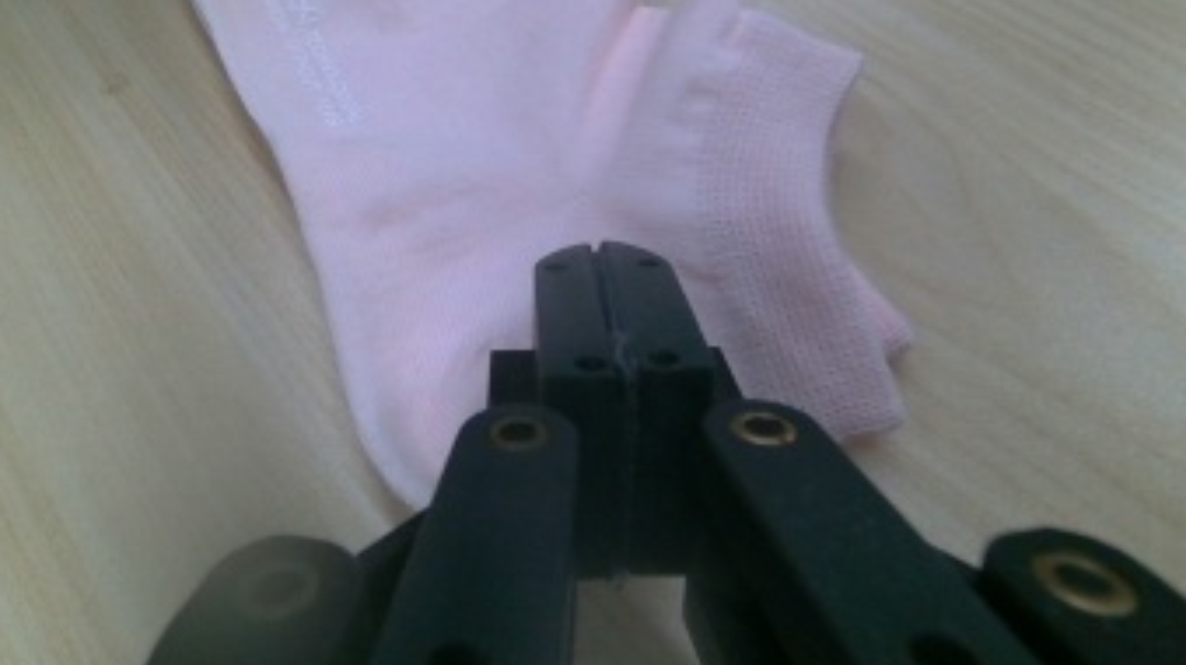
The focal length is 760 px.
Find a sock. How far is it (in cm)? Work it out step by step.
Position in the image: (509, 117)
Edges: (286, 178), (843, 91)
Apparent size = √((843 - 286)² + (178 - 91)²) = 564 px
Real size ≈ 8.9 cm
Distance = focal length × real size / apparent size = 760 × 8.9 / 564 = 12.0 cm
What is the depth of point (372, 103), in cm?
13.3
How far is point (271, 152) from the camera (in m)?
0.138
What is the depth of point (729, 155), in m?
0.103
